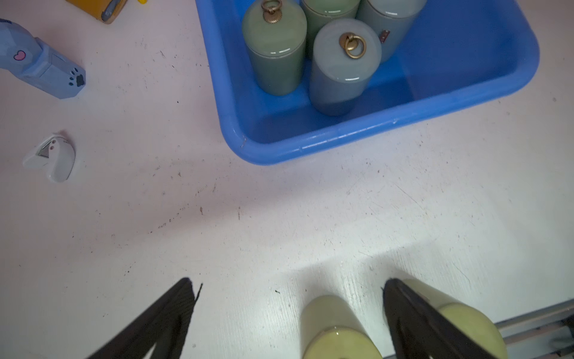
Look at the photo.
What depth would a depth sensor at the camera report for point (x=87, y=151), in centimetres? Leave out the unit.

31.3

Where along the depth axis is the yellow-green canister at (x=338, y=326), counting from the camera, in centimetres? Leave out the unit.

19.4

closest to cam between point (x=438, y=323) and point (x=468, y=294)?

point (x=438, y=323)

Estimate depth: point (x=499, y=218). Give it in centimetres. Leave out the unit.

28.2

From this vantage point, how far off is point (x=276, y=123), in centimetres? Leave out the unit.

31.2

